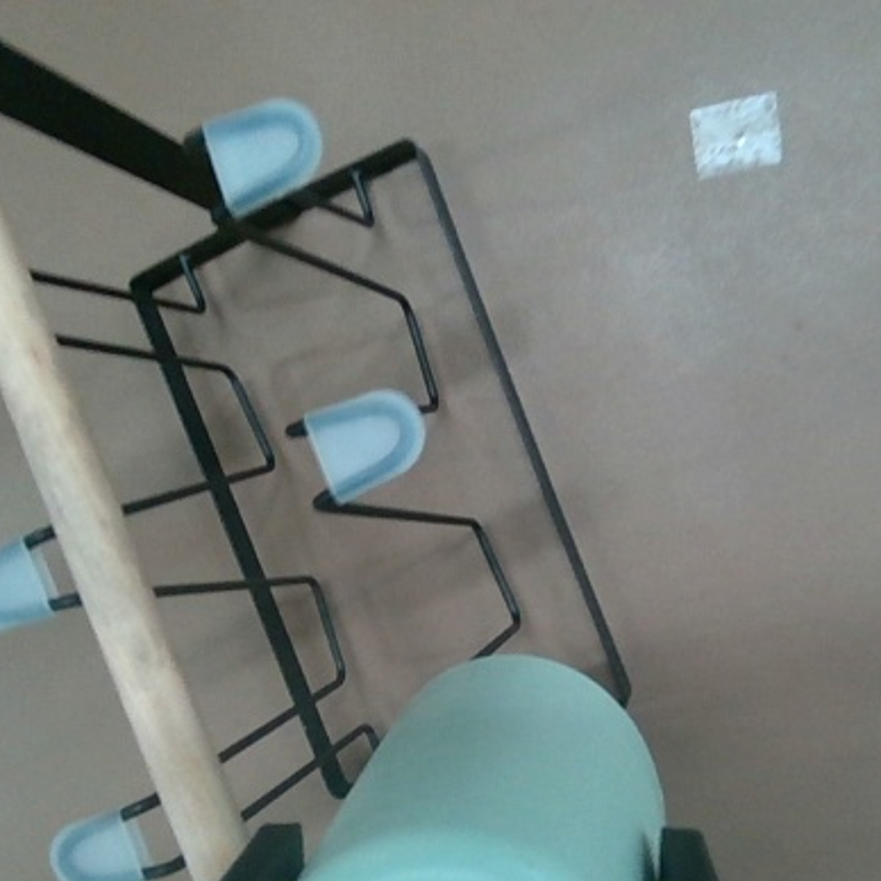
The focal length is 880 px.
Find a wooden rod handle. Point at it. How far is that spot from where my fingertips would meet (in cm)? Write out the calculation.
Where the fingertips would meet: pixel (486, 868), depth ≈ 16.4 cm
Wooden rod handle: pixel (30, 362), depth ≈ 17.5 cm
Ahead = object depth − fingertip depth = 17.5 − 16.4 = 1.1 cm
Right of the fingertips ≈ -9.2 cm
Down from the fingertips ≈ -9.7 cm
Distance = √(ahead² + right² + down²) = √(1.1² + (-9.2)² + (-9.7)²) = 13.4 cm
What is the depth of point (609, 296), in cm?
32.6
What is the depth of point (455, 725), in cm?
16.8
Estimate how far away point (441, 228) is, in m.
0.33
